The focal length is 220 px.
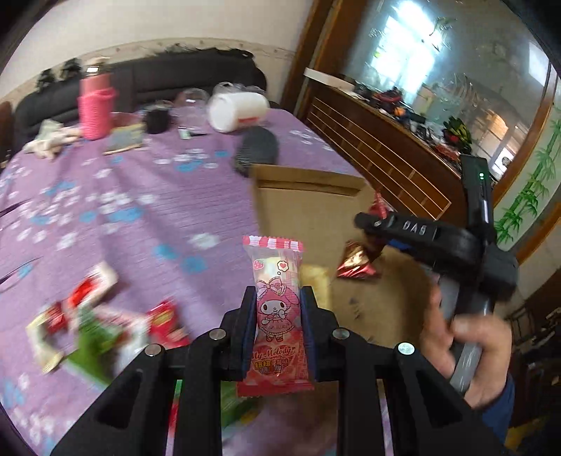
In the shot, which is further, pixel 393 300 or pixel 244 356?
pixel 393 300

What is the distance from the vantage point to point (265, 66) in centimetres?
129.3

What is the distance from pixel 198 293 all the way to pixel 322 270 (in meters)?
0.131

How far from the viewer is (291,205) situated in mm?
306

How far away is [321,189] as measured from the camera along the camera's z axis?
0.346 meters

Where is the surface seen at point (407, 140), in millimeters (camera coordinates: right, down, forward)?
(532, -399, 717)

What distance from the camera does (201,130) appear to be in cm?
39.1

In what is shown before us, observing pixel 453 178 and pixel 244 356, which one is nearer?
pixel 244 356

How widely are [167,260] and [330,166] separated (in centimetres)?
34.4

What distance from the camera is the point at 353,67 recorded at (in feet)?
3.362

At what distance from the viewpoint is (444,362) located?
113mm

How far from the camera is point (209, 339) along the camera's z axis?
75 millimetres

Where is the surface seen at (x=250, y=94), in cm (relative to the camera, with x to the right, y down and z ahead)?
(-6.3, -30.7, 38.9)

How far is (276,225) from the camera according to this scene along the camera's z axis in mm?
274

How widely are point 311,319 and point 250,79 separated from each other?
1518mm

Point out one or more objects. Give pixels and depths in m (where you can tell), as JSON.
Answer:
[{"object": "dark red foil packet", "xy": [358, 263], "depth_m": 0.237}, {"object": "pink cartoon snack packet", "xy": [275, 267], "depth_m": 0.127}, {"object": "shallow cardboard box", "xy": [305, 182], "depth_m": 0.330}, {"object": "pale yellow packet", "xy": [316, 281]}]

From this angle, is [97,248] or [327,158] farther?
[327,158]

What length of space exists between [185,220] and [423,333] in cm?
27.9
